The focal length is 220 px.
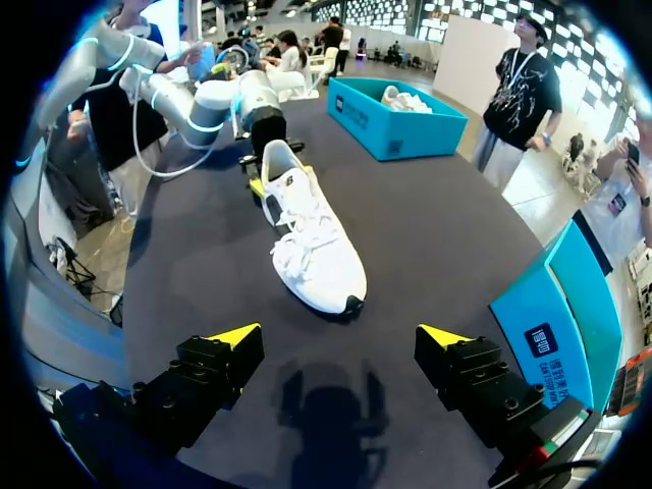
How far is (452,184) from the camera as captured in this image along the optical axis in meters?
0.478

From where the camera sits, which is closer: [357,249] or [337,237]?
[337,237]

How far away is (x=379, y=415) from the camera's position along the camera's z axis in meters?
0.213

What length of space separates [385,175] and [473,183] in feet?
0.885

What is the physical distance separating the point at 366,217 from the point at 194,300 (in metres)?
0.332

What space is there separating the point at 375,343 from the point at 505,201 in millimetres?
553

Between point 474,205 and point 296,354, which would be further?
point 474,205

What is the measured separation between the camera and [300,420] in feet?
0.668

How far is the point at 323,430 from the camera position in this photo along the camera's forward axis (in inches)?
7.79

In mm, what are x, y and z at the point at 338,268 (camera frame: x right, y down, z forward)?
(-2, 21, 253)

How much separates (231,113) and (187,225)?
0.260m

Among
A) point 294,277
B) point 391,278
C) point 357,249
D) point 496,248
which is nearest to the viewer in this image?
point 294,277

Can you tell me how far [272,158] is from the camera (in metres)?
0.328

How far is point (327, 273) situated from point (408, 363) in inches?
6.54

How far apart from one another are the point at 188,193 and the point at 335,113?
51.5cm

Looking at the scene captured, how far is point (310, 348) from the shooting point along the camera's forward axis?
0.850 ft

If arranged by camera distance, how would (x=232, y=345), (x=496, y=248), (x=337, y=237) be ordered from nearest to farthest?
(x=232, y=345) < (x=337, y=237) < (x=496, y=248)

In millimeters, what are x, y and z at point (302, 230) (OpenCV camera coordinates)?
(-48, -25, 264)

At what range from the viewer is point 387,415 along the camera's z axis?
21.3cm

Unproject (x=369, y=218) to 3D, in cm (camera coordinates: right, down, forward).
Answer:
(5.3, -5.9, 38.9)

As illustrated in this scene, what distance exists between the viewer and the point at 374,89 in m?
0.636

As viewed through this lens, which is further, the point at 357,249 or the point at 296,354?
the point at 357,249

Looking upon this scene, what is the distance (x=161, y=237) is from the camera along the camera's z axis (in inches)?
13.12
